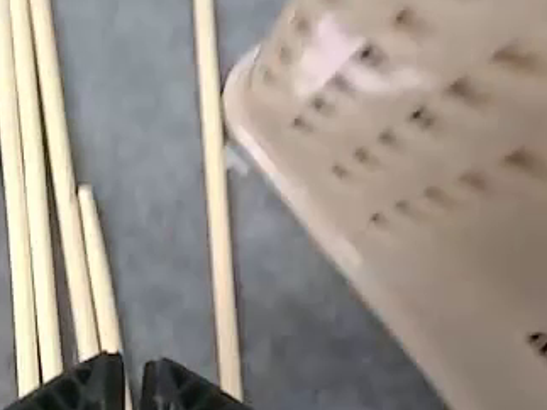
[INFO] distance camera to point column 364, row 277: 9 in
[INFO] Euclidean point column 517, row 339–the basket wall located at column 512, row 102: 3 in
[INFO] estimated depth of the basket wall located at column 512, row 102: 5 in
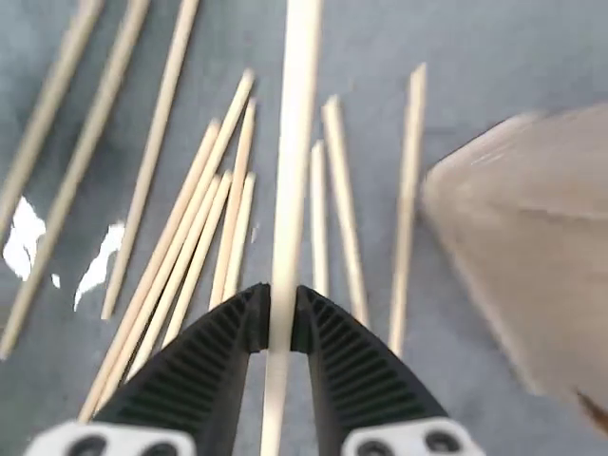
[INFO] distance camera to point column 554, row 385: 8 in
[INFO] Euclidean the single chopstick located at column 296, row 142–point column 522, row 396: 8 in
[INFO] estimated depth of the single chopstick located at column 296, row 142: 4 in
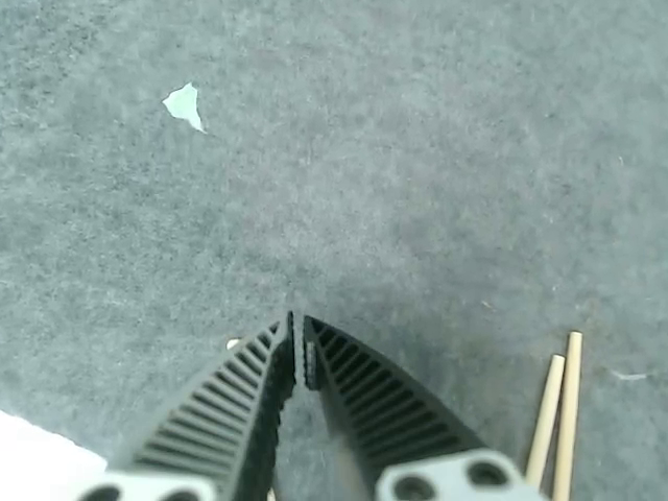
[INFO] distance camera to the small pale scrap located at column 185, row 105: 8 in
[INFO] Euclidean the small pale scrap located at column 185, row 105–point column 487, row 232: 6 in
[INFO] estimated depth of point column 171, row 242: 7 in
